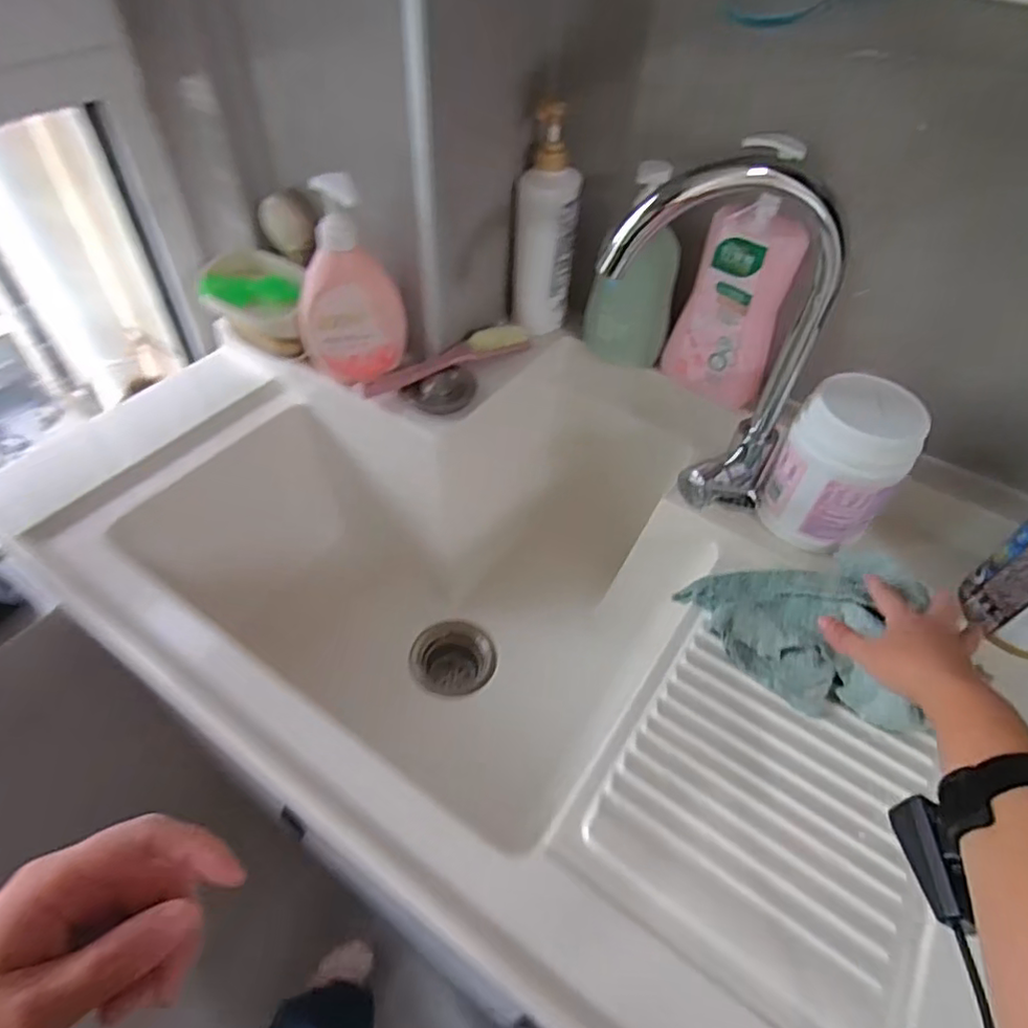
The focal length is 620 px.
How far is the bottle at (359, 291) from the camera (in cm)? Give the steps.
Edges: (325, 173), (365, 385)
Actual size ≈ 22.1 cm
Size in the image = √((365 − 325)² + (385 − 173)²) = 216 px
Distance from the camera = focal length × actual size ÷ size in the image = 620 × 22.1 ÷ 216 = 63.4 cm
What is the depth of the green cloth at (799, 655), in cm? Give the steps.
Edges: (673, 597), (930, 597)
Actual size ≈ 23.0 cm
Size in the image = 930 − 673 = 257 px
Distance from the camera = focal length × actual size ÷ size in the image = 620 × 23.0 ÷ 257 = 55.5 cm
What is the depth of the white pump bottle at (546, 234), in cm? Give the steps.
Edges: (558, 102), (532, 337)
Actual size ≈ 27.0 cm
Size in the image = √((558 − 532)² + (337 − 102)²) = 236 px
Distance from the camera = focal length × actual size ÷ size in the image = 620 × 27.0 ÷ 236 = 70.9 cm
